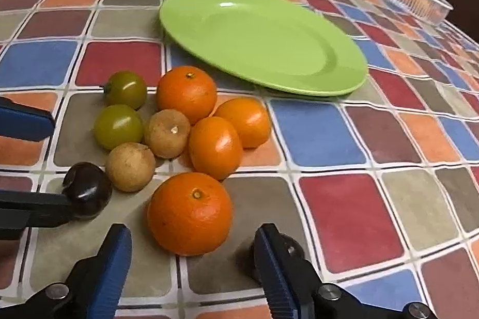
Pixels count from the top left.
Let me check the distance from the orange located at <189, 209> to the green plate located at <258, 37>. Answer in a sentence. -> The estimated distance from the green plate located at <258, 37> to the orange located at <189, 209> is 23.9 cm.
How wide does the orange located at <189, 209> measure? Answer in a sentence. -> The orange located at <189, 209> is roughly 3.9 cm across.
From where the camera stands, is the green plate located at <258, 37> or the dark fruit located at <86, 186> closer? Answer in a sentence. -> In the comparison between the green plate located at <258, 37> and the dark fruit located at <86, 186>, the closer to the camera is the dark fruit.
